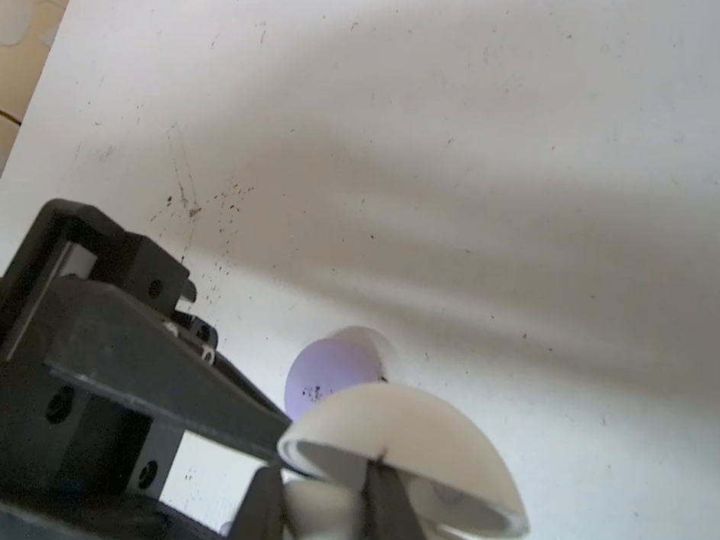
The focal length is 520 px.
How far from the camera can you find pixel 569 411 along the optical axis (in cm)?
21.2

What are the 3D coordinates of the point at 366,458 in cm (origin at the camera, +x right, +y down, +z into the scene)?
(0.1, 3.1, 9.8)

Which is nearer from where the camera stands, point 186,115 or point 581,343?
point 581,343

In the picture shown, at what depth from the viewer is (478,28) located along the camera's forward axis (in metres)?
0.26

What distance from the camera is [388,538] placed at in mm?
79

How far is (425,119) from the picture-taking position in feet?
0.88

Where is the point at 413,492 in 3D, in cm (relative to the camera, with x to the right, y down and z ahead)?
(0.9, 3.7, 10.0)

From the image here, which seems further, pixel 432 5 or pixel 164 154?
pixel 164 154

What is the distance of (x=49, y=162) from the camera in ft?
1.58

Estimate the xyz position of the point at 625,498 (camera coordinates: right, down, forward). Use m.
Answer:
(0.091, 0.072, 0.198)

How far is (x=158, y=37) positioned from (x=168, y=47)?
0.081ft

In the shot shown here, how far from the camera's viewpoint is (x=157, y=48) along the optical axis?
42.4 centimetres

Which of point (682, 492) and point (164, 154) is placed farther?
point (164, 154)

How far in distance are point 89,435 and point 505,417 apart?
156 millimetres

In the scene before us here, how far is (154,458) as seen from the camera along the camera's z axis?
0.16 metres

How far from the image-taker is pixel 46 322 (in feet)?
0.39

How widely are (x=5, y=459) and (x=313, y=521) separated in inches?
2.77

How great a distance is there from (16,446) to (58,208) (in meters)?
0.06

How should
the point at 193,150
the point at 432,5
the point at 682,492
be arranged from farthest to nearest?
the point at 193,150
the point at 432,5
the point at 682,492

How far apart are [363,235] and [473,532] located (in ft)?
0.59

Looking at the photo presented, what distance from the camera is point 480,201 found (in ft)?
0.80

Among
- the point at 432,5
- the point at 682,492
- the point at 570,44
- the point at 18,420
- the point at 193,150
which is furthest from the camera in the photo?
the point at 193,150

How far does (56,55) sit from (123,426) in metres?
0.55
